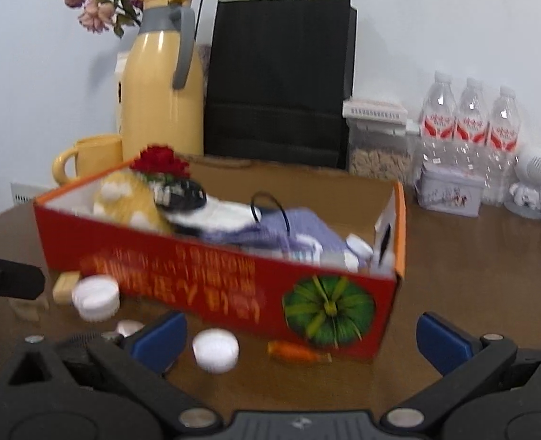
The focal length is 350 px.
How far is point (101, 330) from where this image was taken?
0.239 meters

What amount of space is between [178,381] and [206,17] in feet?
2.365

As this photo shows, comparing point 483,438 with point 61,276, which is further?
point 61,276

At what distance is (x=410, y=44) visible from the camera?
56.3cm

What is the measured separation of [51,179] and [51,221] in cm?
91.8

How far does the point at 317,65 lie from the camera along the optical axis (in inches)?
20.95

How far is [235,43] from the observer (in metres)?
0.574

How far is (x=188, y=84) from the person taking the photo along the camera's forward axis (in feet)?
1.646

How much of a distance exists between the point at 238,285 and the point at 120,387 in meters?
0.163

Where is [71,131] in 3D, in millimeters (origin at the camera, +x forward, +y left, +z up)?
(914, 598, 264)

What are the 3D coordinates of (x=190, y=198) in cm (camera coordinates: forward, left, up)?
(30.9, 7.1, 1.9)

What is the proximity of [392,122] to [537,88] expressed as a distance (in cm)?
34.0

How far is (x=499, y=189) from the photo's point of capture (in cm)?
55.7

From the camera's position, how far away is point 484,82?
1.757 ft

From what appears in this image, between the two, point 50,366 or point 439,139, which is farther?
point 439,139

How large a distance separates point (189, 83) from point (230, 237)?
326 millimetres

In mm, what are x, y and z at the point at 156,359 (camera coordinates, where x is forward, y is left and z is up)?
(105, 38, -45)

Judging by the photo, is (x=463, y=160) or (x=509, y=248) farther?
(x=463, y=160)

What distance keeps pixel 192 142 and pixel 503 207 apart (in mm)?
567

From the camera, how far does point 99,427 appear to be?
4.9 centimetres

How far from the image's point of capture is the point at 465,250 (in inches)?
15.30

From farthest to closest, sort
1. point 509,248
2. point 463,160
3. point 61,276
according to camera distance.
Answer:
point 463,160 → point 509,248 → point 61,276

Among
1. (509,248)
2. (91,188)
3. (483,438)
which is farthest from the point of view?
(509,248)
